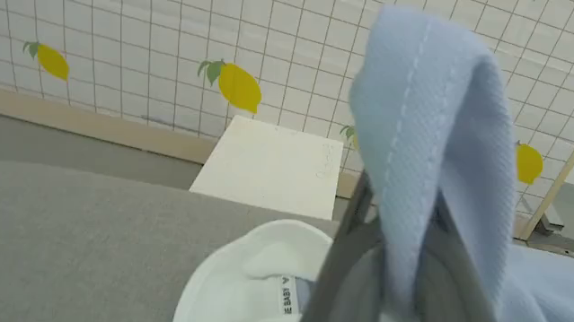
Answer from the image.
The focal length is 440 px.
<question>delta depth point x=57, y=69 vs point x=447, y=267?
(A) 84 centimetres
(B) 399 centimetres
(C) 183 centimetres</question>
<answer>A</answer>
<question>Point x=49, y=31 is how far from the camera?
(A) 60 centimetres
(B) 87 centimetres</question>
<answer>B</answer>
<question>depth from camera for point x=165, y=265
(A) 32 centimetres
(B) 18 centimetres</question>
<answer>A</answer>
<question>is point x=410, y=143 nearer to camera compared to point x=136, y=90
(A) Yes
(B) No</question>
<answer>A</answer>
